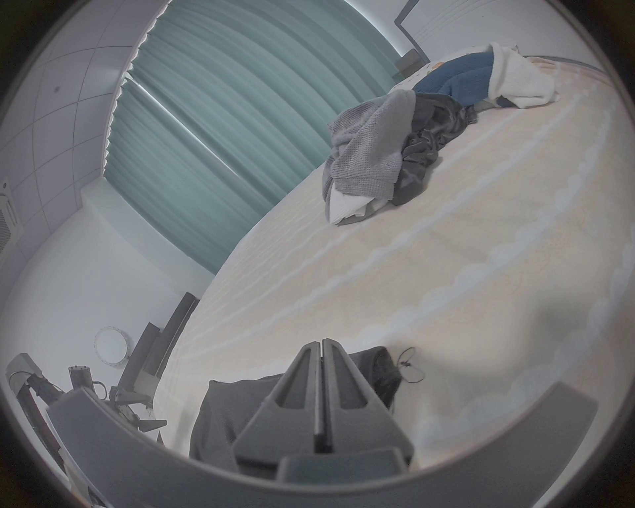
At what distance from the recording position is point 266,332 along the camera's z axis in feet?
0.76

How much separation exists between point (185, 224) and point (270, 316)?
7.686 feet

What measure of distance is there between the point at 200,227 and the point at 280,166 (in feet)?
4.34

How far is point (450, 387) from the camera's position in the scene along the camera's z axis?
64 mm

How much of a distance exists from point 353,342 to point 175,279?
8.974ft

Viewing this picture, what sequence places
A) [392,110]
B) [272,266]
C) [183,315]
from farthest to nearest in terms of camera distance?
[183,315]
[272,266]
[392,110]

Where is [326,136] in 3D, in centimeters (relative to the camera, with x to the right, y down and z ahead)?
(7.8, -94.2, 121.0)

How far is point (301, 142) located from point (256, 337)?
57.65 inches

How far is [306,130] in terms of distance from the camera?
1.19m

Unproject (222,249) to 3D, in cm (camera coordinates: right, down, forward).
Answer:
(-126.0, -6.7, 210.6)

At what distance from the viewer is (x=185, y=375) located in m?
0.38

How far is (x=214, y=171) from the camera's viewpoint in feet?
4.70

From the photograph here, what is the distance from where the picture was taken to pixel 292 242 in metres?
0.40

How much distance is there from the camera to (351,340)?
13.3cm

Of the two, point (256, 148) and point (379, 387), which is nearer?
point (379, 387)

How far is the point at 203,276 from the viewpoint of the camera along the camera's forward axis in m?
2.31

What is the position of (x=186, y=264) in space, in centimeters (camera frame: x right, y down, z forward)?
(-194.5, 14.6, 217.0)

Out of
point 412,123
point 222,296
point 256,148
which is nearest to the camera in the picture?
point 412,123

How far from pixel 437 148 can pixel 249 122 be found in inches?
59.81

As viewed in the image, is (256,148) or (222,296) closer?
(222,296)

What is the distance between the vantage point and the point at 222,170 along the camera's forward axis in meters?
1.43

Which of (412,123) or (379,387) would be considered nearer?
(379,387)

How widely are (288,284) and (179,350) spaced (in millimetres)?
829
